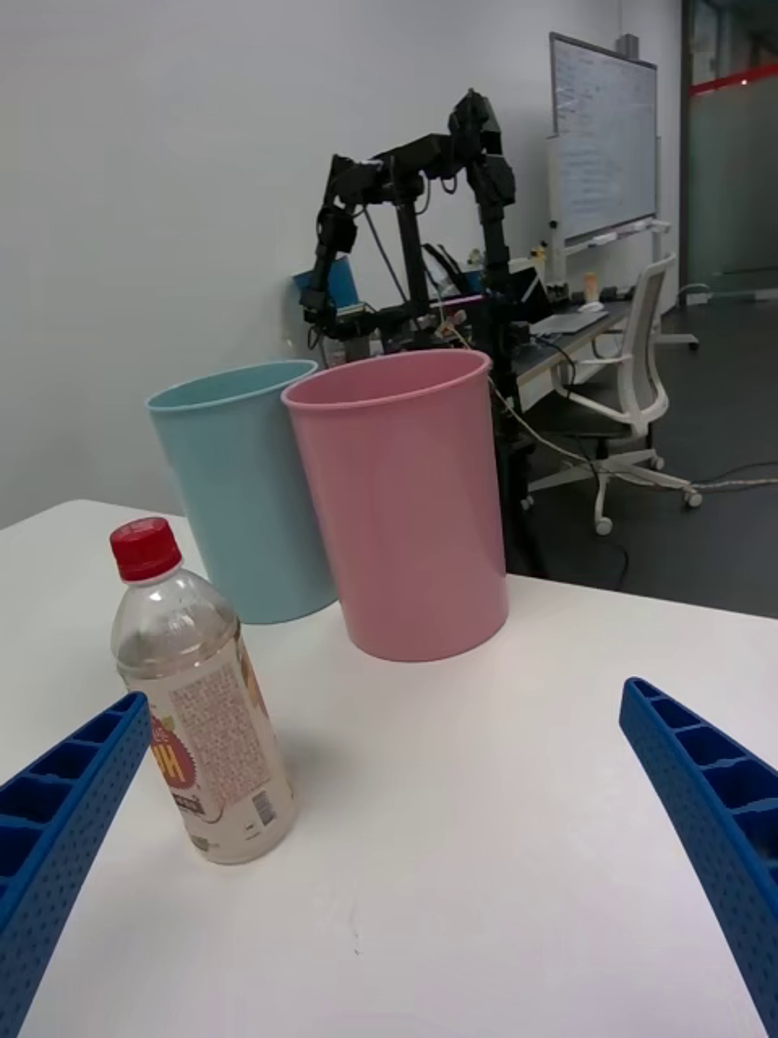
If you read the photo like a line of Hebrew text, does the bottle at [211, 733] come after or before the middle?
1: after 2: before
1: after
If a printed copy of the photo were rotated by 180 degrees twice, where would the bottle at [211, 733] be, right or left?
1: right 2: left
2: left
